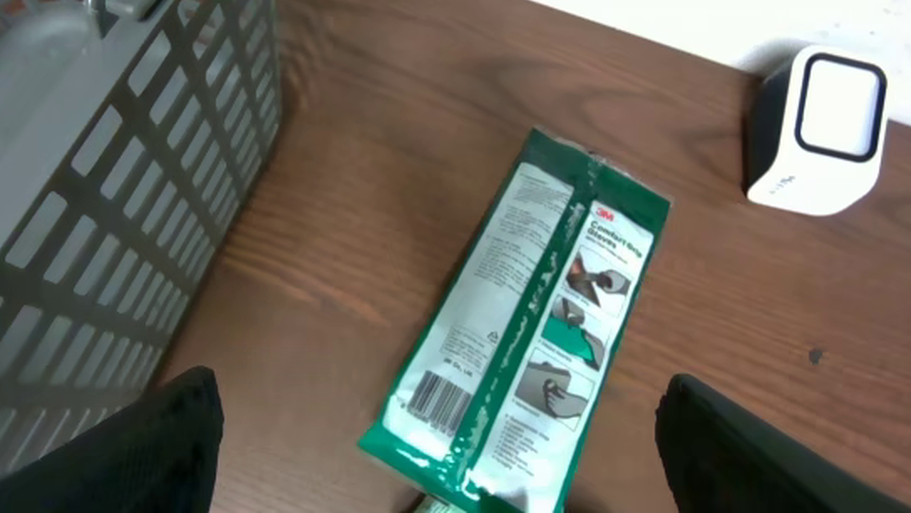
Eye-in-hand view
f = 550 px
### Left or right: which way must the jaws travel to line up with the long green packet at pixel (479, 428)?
right

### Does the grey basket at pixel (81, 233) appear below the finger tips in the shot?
nope

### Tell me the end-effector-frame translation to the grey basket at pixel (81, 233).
5.3 inches left, then 0.9 inches down, then 4.1 inches forward

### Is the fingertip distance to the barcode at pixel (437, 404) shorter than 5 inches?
nope

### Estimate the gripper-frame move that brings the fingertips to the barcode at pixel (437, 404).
0.2 inches left, then 8.0 inches down, then 7.8 inches forward

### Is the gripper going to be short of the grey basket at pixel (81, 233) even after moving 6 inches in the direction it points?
nope

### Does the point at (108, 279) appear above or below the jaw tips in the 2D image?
above

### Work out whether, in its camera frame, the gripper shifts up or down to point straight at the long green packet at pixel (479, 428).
down

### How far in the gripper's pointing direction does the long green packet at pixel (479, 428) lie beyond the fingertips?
7.5 inches

